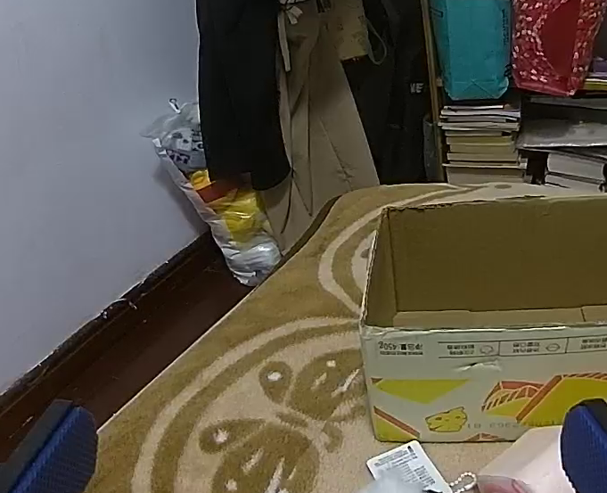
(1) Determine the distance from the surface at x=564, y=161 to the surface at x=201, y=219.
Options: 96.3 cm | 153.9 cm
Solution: 96.3 cm
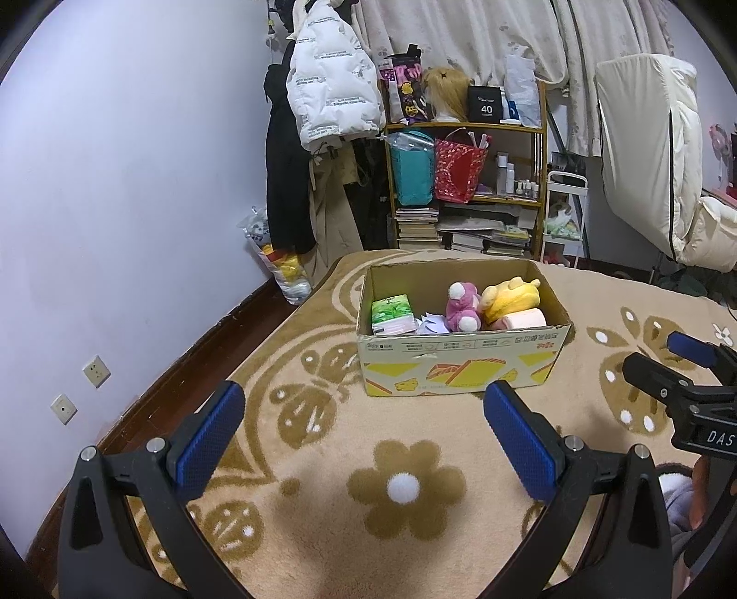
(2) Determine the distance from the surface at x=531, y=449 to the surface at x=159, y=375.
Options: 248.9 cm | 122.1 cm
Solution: 122.1 cm
